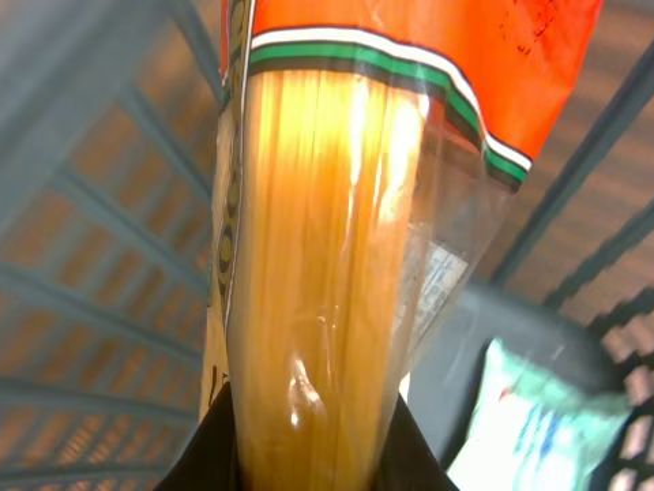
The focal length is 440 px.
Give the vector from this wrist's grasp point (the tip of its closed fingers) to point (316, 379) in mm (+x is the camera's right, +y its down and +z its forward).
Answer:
(6, -17, -40)

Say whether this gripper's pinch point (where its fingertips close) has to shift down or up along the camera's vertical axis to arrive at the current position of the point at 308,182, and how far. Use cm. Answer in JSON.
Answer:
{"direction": "up", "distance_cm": 4.2}

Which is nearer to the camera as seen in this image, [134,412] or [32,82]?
[32,82]

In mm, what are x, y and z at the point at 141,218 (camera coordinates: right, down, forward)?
(-76, -11, 175)

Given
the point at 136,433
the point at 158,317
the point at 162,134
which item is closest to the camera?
the point at 162,134

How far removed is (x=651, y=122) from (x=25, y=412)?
0.839 ft

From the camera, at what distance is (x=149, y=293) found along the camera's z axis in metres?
0.201

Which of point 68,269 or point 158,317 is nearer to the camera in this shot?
point 68,269

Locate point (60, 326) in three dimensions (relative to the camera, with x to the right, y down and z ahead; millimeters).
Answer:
(-102, 31, 161)

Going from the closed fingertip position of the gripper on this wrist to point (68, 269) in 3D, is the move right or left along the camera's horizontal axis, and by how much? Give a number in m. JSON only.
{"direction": "left", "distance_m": 0.086}

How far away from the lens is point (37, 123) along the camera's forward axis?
0.121 metres

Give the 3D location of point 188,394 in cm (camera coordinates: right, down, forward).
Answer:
(-8.7, 9.4, 27.2)

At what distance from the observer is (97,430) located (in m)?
0.208

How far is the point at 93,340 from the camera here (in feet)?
0.593

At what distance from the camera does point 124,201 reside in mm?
163

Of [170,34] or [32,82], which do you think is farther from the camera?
[170,34]

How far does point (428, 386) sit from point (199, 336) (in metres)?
0.159

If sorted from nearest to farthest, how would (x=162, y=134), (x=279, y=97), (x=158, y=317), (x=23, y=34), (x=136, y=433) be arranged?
(x=279, y=97), (x=23, y=34), (x=162, y=134), (x=158, y=317), (x=136, y=433)

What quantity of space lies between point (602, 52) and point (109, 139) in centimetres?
16.5

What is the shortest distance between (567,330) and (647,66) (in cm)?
20.5

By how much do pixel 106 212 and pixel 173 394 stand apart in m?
0.141

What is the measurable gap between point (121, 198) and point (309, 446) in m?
0.136

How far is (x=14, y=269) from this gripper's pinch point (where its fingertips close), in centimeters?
10.3

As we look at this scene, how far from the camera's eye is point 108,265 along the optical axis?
0.170 metres

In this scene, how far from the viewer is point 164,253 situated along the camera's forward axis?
198mm

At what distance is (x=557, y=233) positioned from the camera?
24.0 centimetres

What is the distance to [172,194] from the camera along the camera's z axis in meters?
0.185
